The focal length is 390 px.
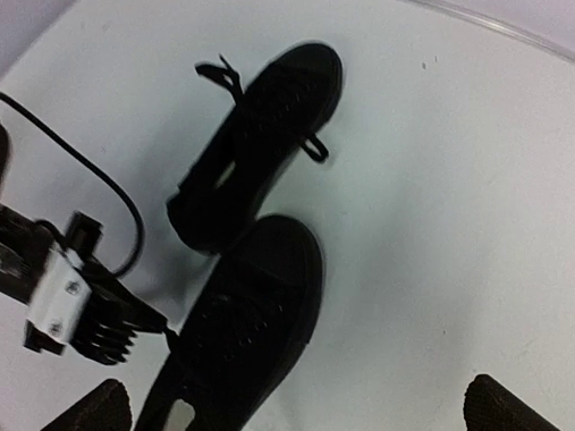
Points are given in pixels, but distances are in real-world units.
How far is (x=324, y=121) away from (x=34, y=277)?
289 mm

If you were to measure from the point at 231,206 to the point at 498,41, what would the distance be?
1.297 feet

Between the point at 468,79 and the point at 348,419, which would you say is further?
the point at 468,79

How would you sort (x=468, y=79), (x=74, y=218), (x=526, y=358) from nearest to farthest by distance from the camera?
(x=74, y=218)
(x=526, y=358)
(x=468, y=79)

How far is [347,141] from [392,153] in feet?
0.15

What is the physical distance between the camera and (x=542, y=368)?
0.26 m

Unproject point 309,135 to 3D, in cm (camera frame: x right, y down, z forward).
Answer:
(1.8, -6.7, 32.3)

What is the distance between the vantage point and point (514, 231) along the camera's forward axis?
315 mm

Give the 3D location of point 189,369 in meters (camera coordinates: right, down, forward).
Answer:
(-0.068, 0.107, 0.254)

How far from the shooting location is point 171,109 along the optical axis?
423mm

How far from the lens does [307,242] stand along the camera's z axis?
29.5 centimetres

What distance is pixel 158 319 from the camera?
28.5cm

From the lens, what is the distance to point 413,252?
1.055 ft

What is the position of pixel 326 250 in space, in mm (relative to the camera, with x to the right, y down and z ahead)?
(33, 30, 332)

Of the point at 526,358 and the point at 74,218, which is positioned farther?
the point at 526,358

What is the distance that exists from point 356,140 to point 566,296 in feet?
0.82

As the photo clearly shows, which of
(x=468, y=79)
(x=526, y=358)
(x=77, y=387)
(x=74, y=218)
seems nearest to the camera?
(x=74, y=218)

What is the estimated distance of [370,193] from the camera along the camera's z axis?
0.35 m

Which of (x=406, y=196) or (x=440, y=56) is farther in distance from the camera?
(x=440, y=56)

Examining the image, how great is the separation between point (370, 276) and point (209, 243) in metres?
0.14

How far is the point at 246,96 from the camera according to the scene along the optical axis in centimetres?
34.7

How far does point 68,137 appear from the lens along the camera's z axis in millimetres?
431

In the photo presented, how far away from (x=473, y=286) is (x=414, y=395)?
10.3cm
